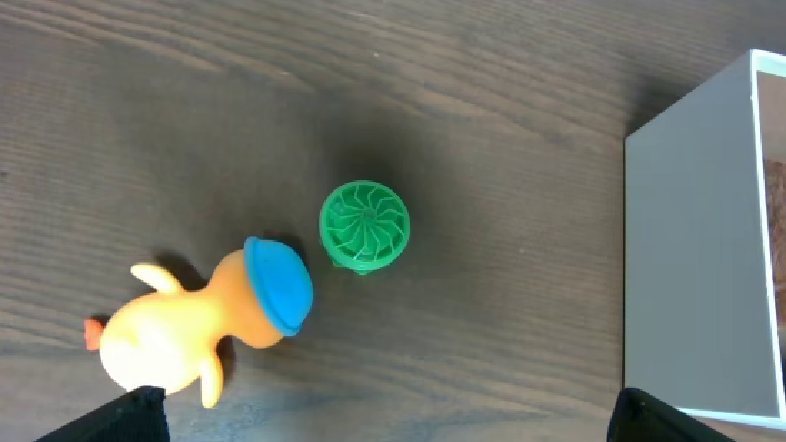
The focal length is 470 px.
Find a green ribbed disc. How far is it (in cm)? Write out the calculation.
Location: (366, 226)
Opposite edges: (343, 184), (384, 266)
Span in pixels = √((384 − 343)² + (266 − 184)²) = 92 px
Real span ≈ 5.2 cm
Depth = focal length × real span / span in pixels = 470 × 5.2 / 92 = 26.6 cm
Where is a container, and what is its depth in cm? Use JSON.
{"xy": [693, 248], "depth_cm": 25.0}
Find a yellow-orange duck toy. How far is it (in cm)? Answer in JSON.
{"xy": [200, 334], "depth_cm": 22.2}
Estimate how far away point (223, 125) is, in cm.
28.9
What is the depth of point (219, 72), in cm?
29.7
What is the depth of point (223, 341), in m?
0.26
